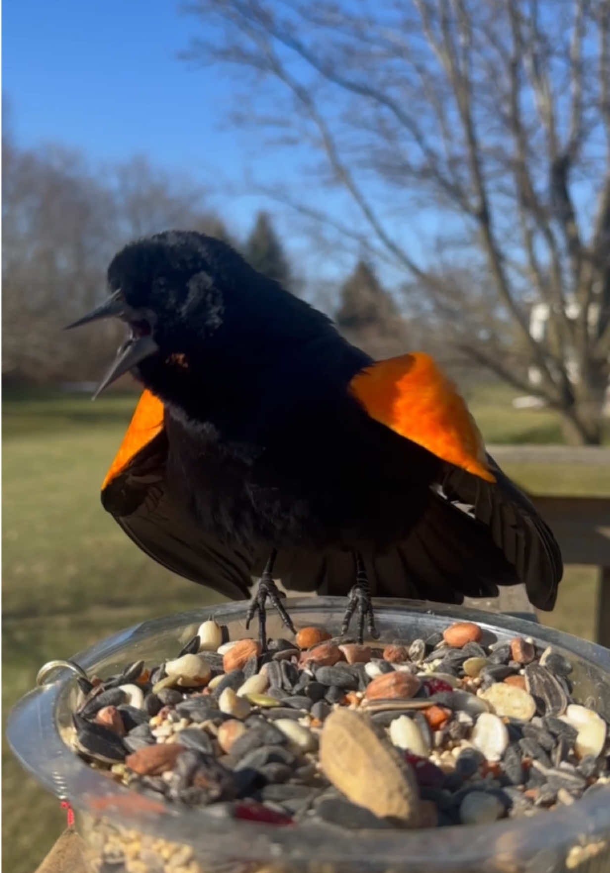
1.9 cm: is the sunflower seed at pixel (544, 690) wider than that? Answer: no
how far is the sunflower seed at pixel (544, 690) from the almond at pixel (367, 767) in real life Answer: They're about 7.5 cm apart.
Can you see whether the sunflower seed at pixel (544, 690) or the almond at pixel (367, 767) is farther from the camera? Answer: The sunflower seed is the farther one.
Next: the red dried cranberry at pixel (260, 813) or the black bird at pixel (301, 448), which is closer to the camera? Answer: That's the red dried cranberry.
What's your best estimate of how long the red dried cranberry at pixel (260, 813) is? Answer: Maybe 1.3 cm.
